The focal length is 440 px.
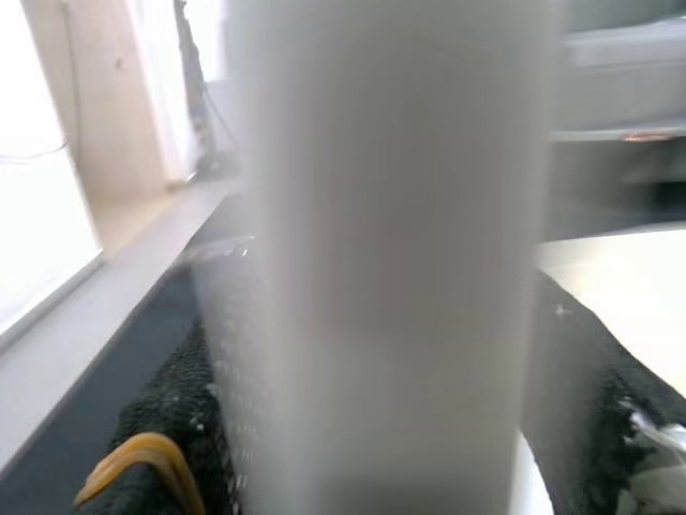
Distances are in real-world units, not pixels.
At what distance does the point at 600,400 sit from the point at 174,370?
63mm

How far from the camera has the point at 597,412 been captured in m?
0.063

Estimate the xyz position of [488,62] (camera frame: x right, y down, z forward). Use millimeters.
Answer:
(20, -26, 60)

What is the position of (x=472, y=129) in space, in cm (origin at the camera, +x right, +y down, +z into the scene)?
(1.9, -1.8, 6.3)

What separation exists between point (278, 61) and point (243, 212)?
0.023m

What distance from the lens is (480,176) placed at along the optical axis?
2.51 inches

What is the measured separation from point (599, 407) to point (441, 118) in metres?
0.048

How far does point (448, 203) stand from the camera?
0.215ft

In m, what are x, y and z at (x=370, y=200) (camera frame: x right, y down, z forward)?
(0.004, -0.008, 0.065)

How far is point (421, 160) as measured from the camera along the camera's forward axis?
0.211 feet

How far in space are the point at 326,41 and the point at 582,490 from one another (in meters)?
0.075

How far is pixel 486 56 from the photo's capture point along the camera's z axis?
2.36 inches

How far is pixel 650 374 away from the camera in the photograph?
70 millimetres

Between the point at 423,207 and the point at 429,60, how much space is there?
21 millimetres

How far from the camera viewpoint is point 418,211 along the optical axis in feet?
0.214

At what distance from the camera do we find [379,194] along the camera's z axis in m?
0.065

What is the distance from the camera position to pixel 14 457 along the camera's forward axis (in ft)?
0.858

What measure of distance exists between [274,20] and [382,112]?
0.063 ft
